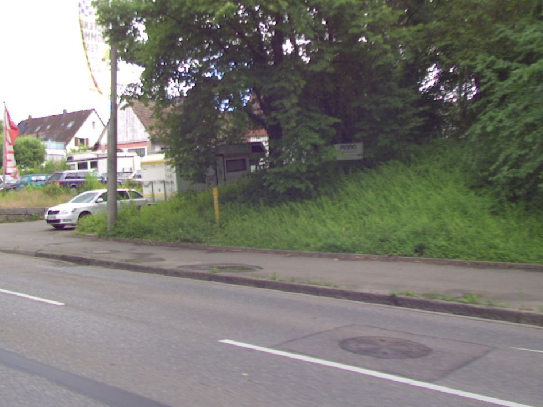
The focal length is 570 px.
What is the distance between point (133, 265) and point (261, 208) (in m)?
5.75

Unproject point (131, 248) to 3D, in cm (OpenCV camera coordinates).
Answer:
(-362, 114, 1462)

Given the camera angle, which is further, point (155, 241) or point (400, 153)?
point (400, 153)

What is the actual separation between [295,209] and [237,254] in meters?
2.91

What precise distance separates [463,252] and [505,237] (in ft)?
3.09

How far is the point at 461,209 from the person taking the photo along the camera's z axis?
13.3 meters

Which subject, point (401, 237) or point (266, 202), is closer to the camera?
point (401, 237)

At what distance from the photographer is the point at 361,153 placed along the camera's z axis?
18299 mm

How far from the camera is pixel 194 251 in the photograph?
1414cm

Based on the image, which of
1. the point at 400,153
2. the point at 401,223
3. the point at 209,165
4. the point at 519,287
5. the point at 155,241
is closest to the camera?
the point at 519,287

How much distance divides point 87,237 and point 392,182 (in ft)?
31.0

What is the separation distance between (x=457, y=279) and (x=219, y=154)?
9447mm

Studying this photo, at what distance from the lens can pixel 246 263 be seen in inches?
460

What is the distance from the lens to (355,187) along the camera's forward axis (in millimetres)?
15507

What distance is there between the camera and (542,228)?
38.8 ft

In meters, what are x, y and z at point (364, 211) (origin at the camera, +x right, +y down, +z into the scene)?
(2.24, 0.18, 14.23)

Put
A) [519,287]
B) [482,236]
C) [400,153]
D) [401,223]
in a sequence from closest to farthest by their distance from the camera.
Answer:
[519,287], [482,236], [401,223], [400,153]

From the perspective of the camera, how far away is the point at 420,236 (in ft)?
40.2

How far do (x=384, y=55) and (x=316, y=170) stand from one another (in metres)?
3.38

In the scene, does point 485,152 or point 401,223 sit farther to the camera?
point 485,152

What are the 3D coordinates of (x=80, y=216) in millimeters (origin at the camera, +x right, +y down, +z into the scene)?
(-7168, 462, 21047)

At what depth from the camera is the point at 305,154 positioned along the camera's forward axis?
15.6m

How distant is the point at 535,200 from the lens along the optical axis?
1286cm
